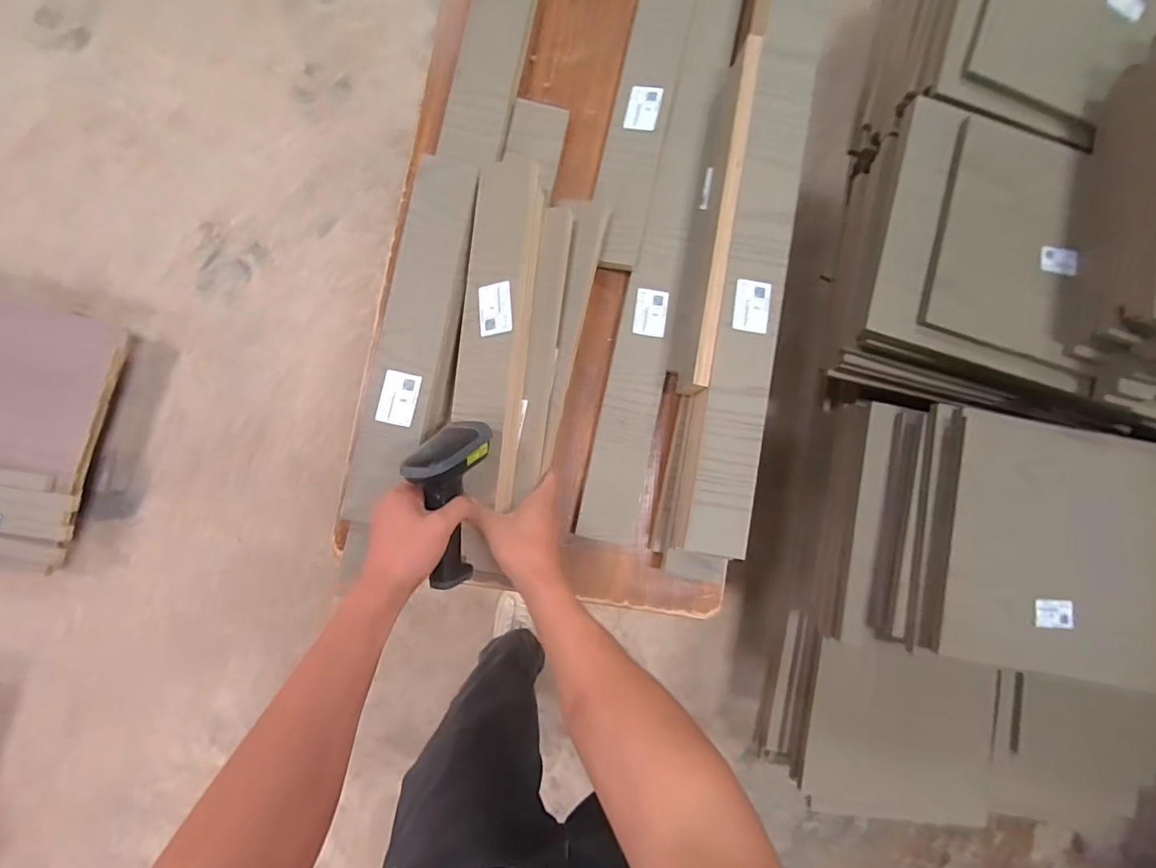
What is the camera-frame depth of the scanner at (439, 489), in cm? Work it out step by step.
Edges: (457, 421), (433, 589)
Physical span parallel to the image plane ≈ 17.1 cm
Apparent span = √((457 - 433)² + (589 - 421)²) = 170 px
Focal length ≈ 510 px
Depth = focal length × physical span / apparent span = 510 × 17.1 / 170 = 51.3 cm
